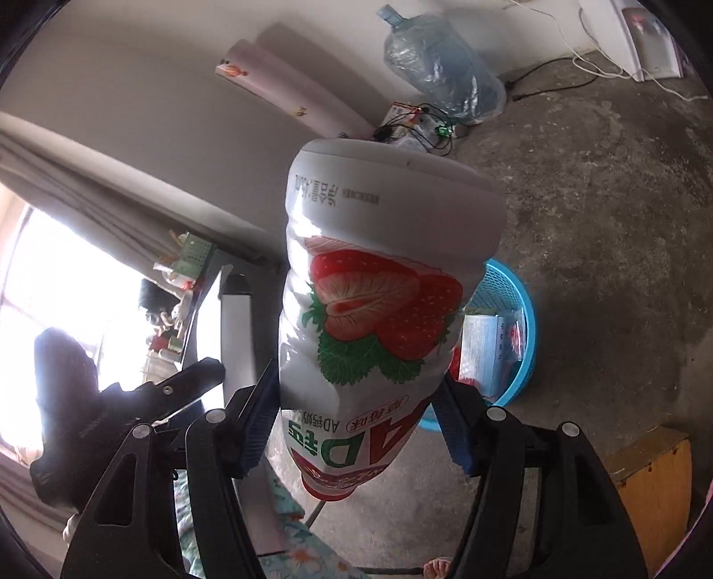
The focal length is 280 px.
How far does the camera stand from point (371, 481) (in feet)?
1.95

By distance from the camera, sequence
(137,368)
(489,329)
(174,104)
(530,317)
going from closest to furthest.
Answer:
(530,317) < (489,329) < (174,104) < (137,368)

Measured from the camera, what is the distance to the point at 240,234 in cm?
116.9

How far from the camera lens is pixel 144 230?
105.0 centimetres

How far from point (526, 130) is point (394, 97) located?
60.3 cm

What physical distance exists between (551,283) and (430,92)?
2.287ft

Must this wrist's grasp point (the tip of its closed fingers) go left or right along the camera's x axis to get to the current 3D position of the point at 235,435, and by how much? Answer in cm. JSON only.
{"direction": "left", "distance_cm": 3.7}

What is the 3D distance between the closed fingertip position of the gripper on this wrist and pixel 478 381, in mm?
359

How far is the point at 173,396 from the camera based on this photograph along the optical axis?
113mm

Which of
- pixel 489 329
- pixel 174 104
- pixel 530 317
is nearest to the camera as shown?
pixel 530 317

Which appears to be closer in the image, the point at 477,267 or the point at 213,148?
the point at 477,267

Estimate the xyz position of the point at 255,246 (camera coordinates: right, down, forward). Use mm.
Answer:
(-475, -230, 1264)

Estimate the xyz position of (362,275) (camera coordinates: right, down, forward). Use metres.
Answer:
(0.002, -0.005, 0.068)

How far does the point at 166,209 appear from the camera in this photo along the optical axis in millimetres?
1078

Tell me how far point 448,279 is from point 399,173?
3.0 centimetres

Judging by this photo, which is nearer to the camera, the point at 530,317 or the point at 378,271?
the point at 378,271

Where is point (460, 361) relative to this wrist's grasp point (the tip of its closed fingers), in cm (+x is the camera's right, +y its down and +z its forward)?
(18.3, 7.9, 30.8)

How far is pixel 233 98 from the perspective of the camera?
0.99 m

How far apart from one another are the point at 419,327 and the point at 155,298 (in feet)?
5.50

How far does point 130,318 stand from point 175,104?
177.1 centimetres

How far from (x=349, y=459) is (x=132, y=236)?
1497 mm

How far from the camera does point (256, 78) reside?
0.73 m

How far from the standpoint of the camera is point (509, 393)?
0.878 ft

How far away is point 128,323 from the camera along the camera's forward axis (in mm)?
1726

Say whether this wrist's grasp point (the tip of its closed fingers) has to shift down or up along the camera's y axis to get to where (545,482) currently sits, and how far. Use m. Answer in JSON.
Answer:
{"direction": "down", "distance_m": 0.018}

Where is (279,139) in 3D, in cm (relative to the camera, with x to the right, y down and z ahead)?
(-36.2, -75.7, 115.3)
